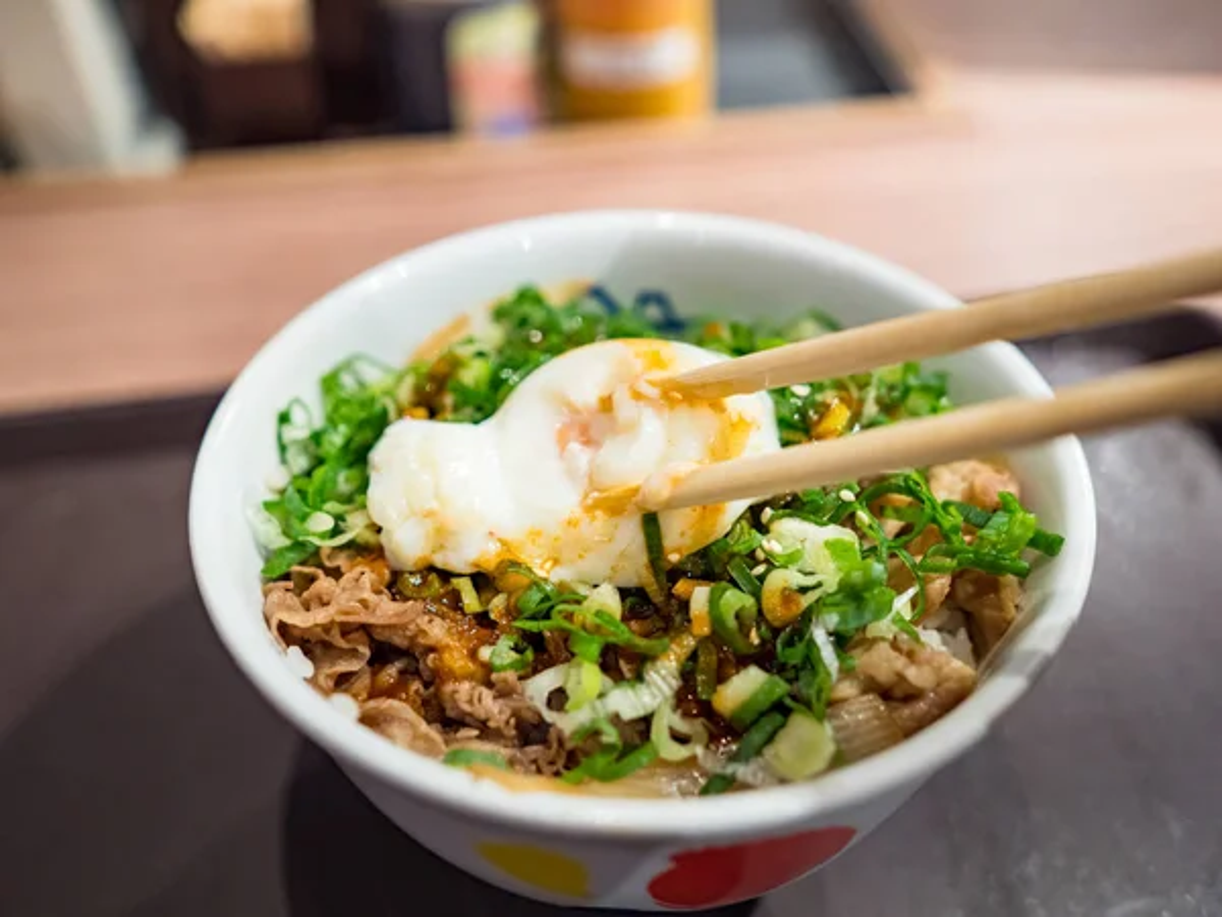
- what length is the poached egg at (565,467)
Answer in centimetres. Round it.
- 7 cm
